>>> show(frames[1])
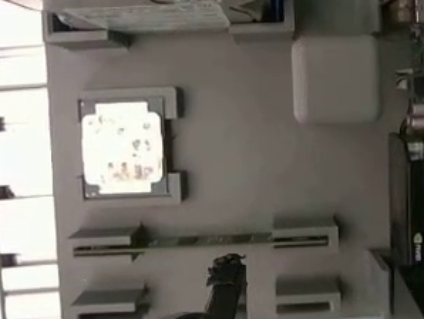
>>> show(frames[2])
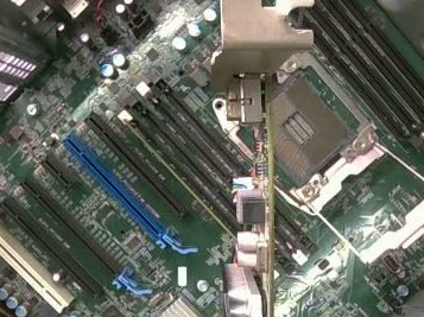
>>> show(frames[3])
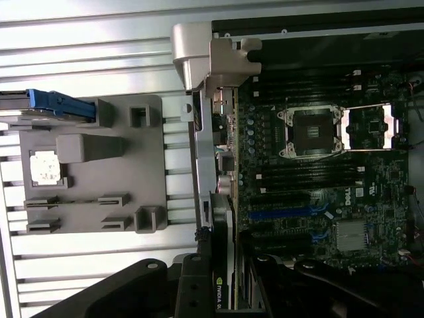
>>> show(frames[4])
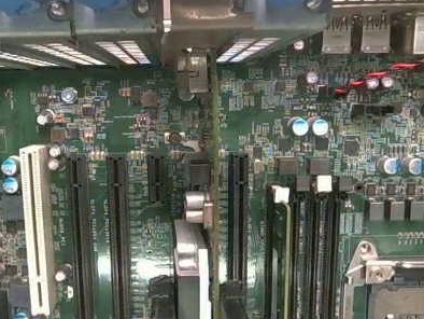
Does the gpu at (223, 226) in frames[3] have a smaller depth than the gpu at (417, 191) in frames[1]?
Yep
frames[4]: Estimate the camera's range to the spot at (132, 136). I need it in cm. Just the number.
21
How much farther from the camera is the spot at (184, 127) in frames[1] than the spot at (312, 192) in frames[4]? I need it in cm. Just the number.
11
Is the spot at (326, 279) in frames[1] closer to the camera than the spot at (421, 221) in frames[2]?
Nope
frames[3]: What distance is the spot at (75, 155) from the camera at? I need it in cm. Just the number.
26
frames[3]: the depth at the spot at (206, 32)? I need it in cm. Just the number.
22
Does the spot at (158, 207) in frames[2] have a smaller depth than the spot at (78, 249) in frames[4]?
Nope
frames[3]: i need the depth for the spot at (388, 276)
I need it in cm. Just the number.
39
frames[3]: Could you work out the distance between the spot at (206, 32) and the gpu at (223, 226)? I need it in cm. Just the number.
17
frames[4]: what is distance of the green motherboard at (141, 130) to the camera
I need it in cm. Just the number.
21
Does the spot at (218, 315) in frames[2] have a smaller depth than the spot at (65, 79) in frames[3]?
Yep
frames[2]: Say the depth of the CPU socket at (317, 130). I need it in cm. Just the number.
31
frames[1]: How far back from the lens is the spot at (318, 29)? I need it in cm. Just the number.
31
